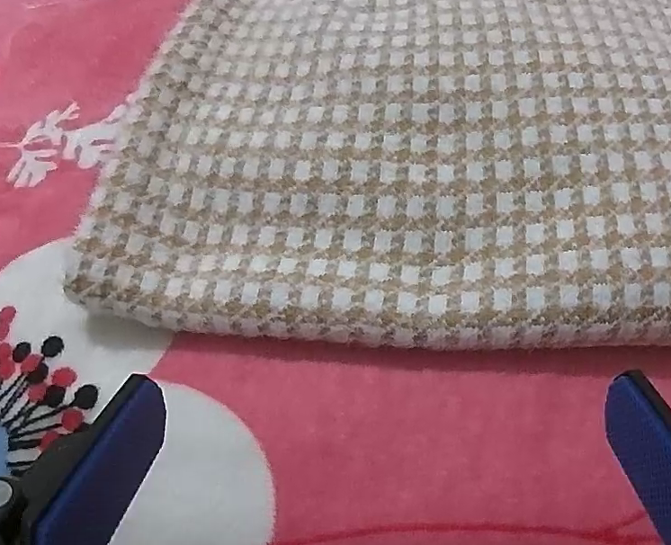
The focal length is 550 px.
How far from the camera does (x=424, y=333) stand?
193mm

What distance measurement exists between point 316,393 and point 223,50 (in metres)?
0.17

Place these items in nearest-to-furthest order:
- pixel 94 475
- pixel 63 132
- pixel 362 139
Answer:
pixel 94 475 < pixel 362 139 < pixel 63 132

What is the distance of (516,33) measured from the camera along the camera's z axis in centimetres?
23.8

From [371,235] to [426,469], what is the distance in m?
0.09

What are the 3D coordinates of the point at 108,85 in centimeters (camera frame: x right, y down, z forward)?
(-14.5, -11.4, 31.3)

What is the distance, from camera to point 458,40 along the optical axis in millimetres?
240

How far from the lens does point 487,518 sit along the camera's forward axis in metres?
0.17

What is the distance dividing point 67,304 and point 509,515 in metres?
0.20

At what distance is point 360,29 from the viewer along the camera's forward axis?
249 mm

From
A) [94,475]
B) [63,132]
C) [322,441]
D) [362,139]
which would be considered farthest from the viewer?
[63,132]

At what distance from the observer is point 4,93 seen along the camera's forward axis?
13.01 inches

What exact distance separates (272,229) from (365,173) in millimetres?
43

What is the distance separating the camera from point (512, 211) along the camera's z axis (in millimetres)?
202

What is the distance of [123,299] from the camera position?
0.20 meters

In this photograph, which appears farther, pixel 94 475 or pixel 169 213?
pixel 169 213

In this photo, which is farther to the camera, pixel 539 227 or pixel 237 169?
pixel 237 169

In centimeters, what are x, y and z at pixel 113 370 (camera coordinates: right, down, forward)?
(-8.9, 4.0, 20.6)

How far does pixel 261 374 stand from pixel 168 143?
109mm

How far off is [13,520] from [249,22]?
0.863 feet

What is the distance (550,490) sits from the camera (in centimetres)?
17.2

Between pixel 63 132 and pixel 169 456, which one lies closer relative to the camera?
pixel 169 456

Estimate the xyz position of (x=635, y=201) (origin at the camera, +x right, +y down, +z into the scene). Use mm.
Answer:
(114, -26, 188)
